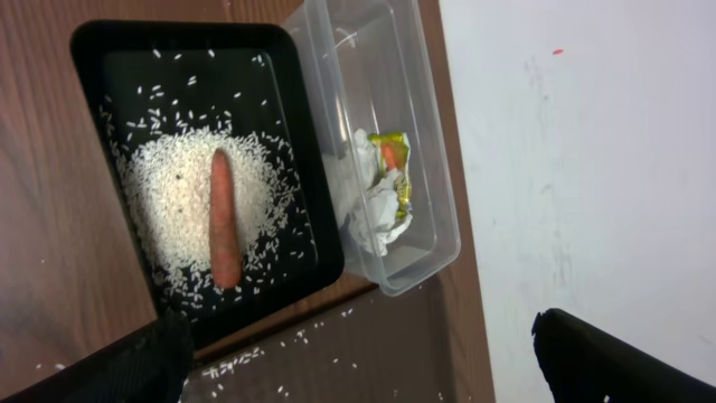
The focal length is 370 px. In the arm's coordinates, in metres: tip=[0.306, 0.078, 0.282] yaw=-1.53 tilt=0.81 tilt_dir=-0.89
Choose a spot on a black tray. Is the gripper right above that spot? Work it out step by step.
Black tray: pixel (254, 66)
Spot straight below the gripper: (145, 237)
Gap right in the image ~ 0.098 m
Gap up in the image ~ 0.172 m
Image right, in the arm's axes = (cos(yaw), sin(yaw)) = (cos(-1.53), sin(-1.53)) = (0.041, -0.999)
Image up, in the arm's axes = (-sin(yaw), cos(yaw)) = (0.999, 0.041)
Move = gap right * image right + gap up * image up = 0.098 * (0.041, -0.999) + 0.172 * (0.999, 0.041) = (0.176, -0.091) m
New position = tip + move = (0.306, 0.078) + (0.176, -0.091) = (0.482, -0.013) m
Distance to move = sqrt(0.176**2 + (-0.091)**2) = 0.198 m
Lined up (within 0.02 m)? 0.198 >= 0.02, so no
